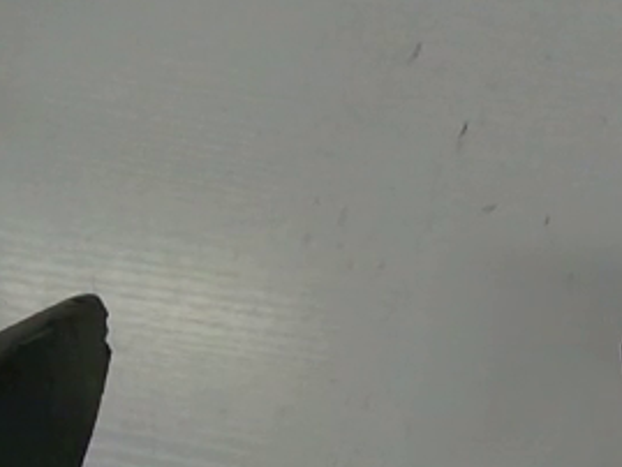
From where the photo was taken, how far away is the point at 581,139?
0.308 metres

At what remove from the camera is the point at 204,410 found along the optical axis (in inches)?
12.22

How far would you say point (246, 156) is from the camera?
0.331m

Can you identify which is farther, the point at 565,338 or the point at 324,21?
the point at 324,21

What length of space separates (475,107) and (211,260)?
4.23 inches

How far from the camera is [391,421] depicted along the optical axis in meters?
0.297

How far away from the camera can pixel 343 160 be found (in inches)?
12.72

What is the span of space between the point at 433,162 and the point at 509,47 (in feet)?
0.169

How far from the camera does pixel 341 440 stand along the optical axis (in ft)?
0.981

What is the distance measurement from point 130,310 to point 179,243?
29 mm

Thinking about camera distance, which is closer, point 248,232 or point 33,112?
point 248,232

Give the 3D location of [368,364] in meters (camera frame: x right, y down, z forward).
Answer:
(0.020, 0.043, 0.303)

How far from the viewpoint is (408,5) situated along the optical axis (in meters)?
0.333

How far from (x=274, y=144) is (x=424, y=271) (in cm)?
7.2

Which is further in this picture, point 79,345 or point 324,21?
point 324,21

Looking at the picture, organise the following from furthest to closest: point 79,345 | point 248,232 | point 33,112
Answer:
point 33,112
point 248,232
point 79,345

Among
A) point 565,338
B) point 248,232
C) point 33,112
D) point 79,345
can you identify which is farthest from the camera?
point 33,112

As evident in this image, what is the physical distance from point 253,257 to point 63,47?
0.115 meters

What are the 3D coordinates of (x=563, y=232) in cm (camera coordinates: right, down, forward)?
(8.5, 0.0, 30.2)

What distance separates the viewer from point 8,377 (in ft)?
0.388

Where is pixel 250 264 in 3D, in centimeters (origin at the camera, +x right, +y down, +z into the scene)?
(-2.0, 1.1, 32.0)

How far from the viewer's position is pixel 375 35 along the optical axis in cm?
33.3
